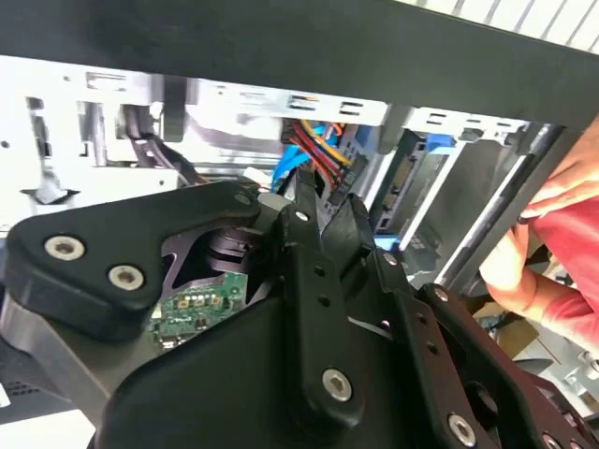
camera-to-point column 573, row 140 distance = 21.1 cm.
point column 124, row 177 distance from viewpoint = 14.9 cm.
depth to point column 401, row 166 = 21.4 cm.
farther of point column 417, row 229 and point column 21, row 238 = Point column 417, row 229.
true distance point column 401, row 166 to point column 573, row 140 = 10.0 cm.
